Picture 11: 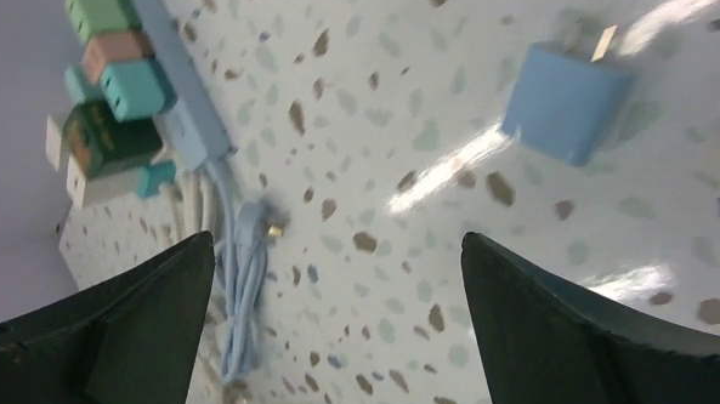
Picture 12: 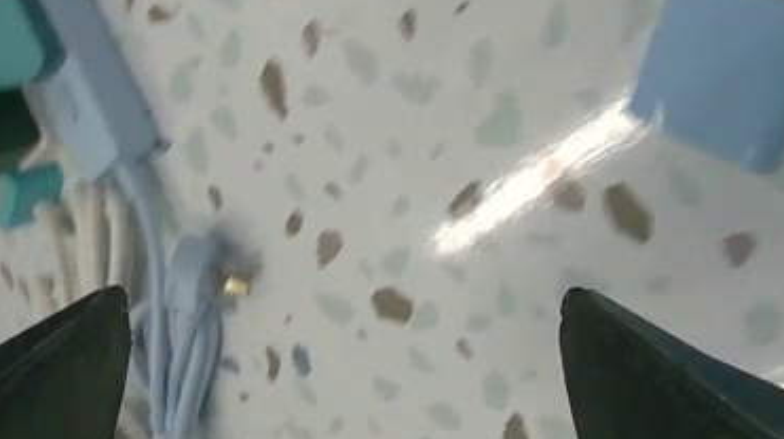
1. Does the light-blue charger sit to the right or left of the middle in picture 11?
right
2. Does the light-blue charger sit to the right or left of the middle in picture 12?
right
